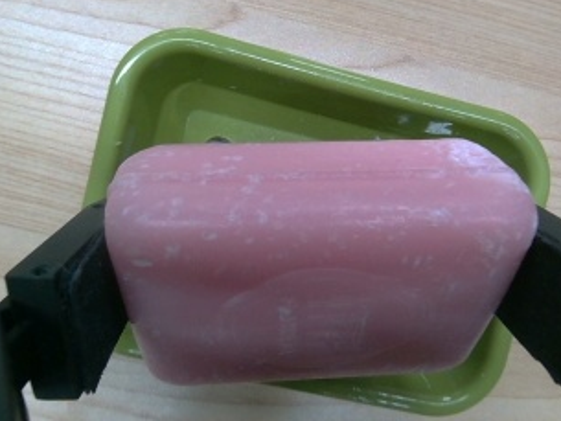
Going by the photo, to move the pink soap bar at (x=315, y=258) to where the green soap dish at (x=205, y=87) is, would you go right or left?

Left

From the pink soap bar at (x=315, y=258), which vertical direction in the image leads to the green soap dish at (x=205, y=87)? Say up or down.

Up

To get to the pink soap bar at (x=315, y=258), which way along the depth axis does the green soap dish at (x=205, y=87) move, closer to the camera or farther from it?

Closer

